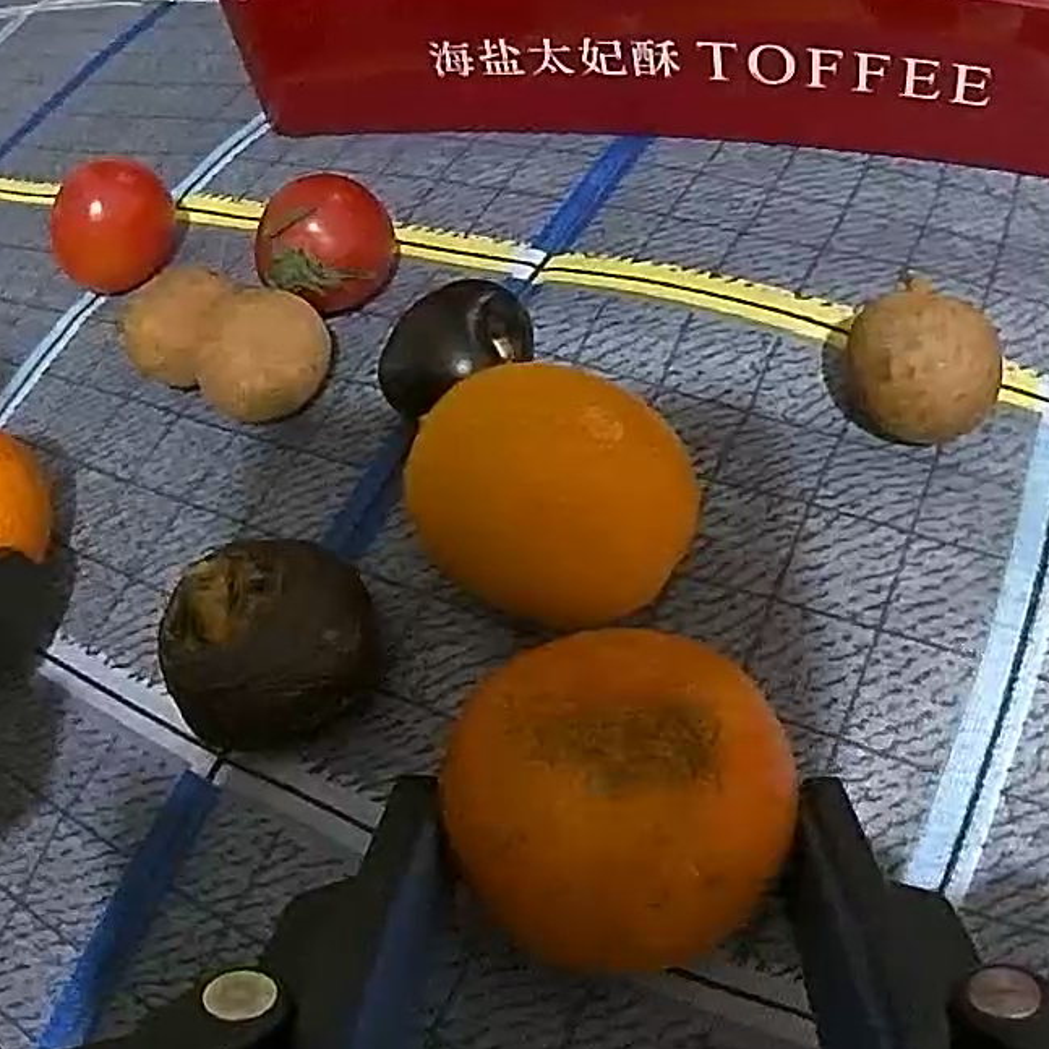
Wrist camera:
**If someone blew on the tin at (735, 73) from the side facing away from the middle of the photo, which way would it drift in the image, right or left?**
left

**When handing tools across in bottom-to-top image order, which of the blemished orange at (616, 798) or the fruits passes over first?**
the blemished orange

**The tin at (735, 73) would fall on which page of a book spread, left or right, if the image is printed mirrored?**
left

